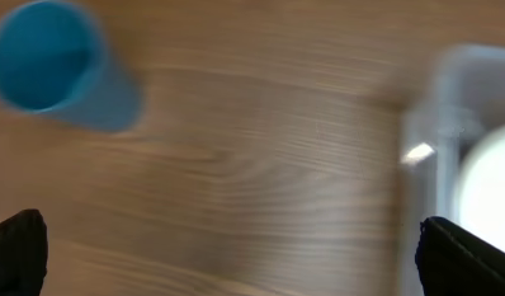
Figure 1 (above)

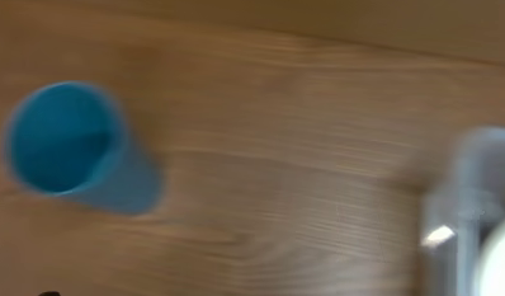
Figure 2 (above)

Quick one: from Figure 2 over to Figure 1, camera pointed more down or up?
Down
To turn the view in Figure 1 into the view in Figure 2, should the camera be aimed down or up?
Up
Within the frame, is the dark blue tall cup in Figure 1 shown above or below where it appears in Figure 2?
Above
